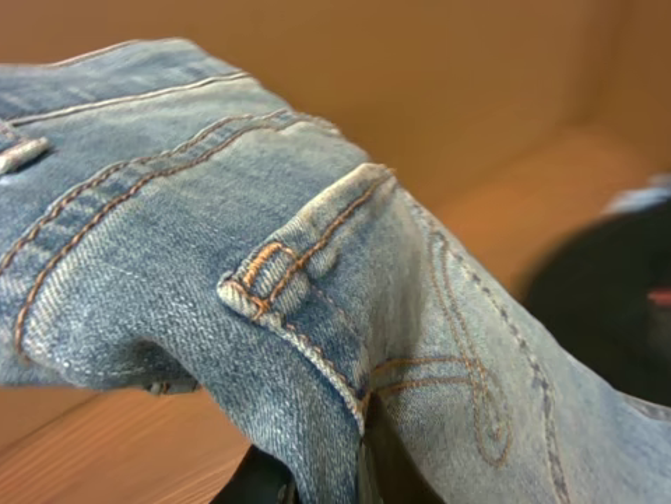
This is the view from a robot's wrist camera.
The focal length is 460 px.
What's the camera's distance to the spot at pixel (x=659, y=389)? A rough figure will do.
About 373mm.

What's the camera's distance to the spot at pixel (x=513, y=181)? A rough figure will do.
About 537mm.

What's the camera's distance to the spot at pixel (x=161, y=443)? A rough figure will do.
About 442mm.

